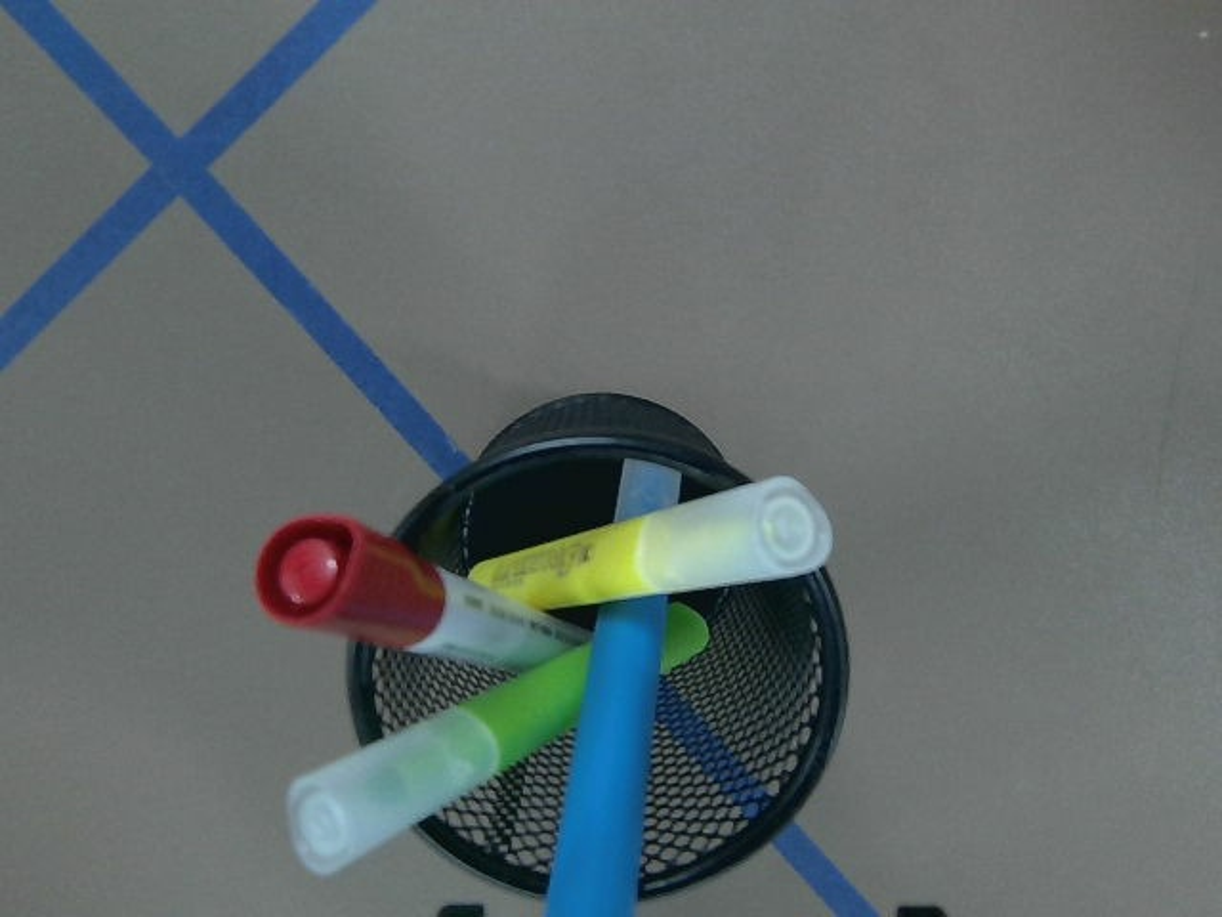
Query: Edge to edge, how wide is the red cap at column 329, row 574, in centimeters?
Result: 1.6 cm
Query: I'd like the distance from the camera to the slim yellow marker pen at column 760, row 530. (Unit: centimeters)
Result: 13.6 cm
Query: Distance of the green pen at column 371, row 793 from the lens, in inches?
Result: 5.5 in
